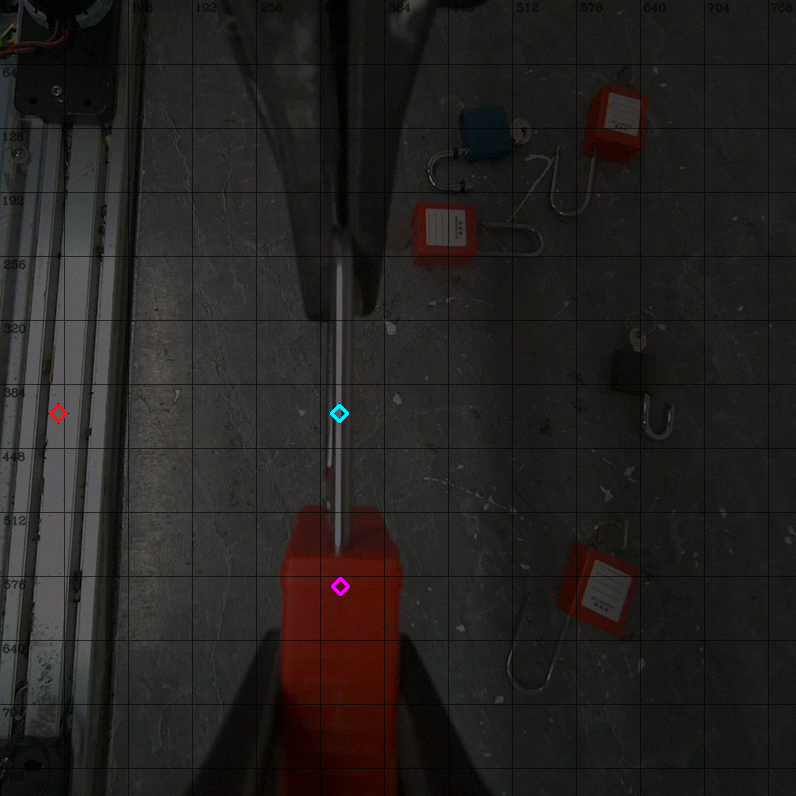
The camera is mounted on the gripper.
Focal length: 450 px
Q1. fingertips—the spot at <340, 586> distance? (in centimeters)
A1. 2.9 cm

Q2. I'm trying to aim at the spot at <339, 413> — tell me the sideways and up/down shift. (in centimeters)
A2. Right 0.1 cm, up 4.8 cm

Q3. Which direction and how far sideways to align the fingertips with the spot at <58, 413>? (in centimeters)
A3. Left 19.4 cm

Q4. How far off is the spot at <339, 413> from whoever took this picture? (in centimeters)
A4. 8.3 cm

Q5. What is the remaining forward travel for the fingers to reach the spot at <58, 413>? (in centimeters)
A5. 22.1 cm

